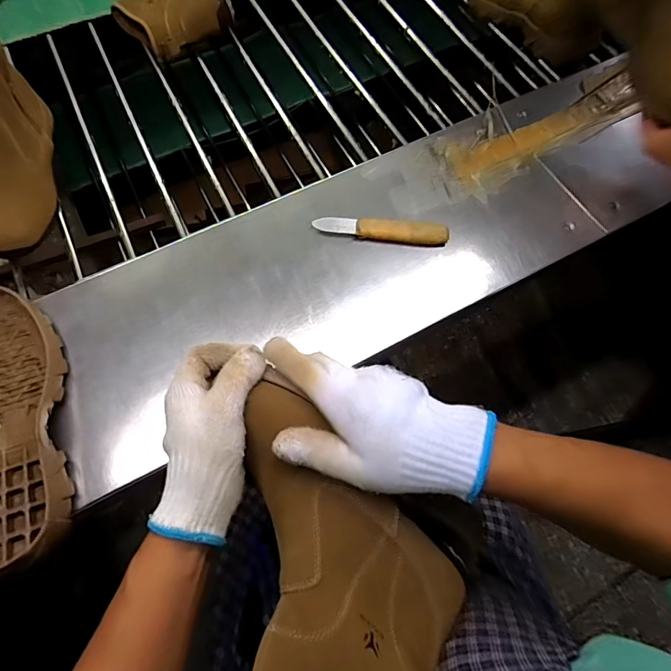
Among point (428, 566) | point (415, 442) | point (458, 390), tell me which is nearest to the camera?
point (415, 442)

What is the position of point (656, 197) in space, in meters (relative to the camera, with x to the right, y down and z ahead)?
(0.404, -0.180, 0.565)

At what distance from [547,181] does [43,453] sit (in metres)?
0.66

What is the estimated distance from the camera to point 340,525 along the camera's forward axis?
0.34 metres

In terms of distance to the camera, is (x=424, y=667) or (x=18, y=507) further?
(x=18, y=507)

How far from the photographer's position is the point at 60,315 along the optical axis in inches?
17.88

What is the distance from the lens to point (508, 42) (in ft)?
2.29

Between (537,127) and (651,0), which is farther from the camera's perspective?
(537,127)

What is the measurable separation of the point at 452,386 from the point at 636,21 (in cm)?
88.3

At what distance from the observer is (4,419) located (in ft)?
1.32

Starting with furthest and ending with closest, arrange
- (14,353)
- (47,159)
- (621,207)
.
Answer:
(621,207)
(47,159)
(14,353)

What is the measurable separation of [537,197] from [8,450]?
0.67 meters

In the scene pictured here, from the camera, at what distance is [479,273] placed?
1.653ft

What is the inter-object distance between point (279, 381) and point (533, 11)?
2.365 feet

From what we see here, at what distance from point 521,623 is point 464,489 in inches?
5.00

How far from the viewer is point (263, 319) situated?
1.560 ft

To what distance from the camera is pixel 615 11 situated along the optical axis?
510mm

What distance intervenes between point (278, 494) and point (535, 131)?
583 mm

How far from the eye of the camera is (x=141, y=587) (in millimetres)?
291

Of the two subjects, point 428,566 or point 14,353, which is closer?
point 428,566

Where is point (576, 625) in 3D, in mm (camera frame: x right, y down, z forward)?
(522, 630, 1060)

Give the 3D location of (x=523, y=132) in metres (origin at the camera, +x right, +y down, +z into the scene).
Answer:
(0.258, -0.286, 0.590)

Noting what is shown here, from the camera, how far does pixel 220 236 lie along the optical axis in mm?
486
